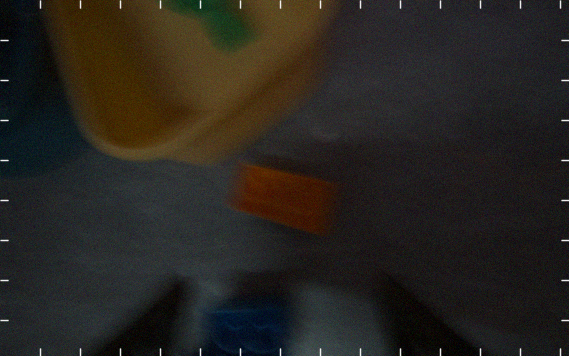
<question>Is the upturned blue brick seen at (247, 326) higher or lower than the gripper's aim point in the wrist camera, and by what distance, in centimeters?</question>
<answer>Moving 4.4 cm down aligns it.</answer>
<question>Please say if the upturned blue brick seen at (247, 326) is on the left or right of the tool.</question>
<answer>Looks like left.</answer>
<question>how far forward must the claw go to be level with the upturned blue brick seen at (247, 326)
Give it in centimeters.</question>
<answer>0.7 cm or so.</answer>
